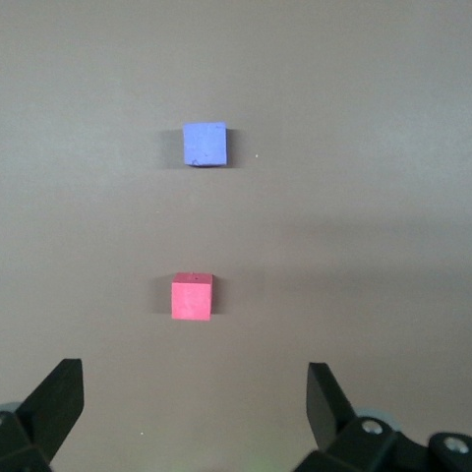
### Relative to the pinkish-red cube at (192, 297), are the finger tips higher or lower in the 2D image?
lower

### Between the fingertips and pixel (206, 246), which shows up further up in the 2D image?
pixel (206, 246)

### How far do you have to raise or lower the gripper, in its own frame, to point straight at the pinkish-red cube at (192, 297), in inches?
down: 2.5

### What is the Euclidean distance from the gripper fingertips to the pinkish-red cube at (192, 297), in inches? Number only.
16.8

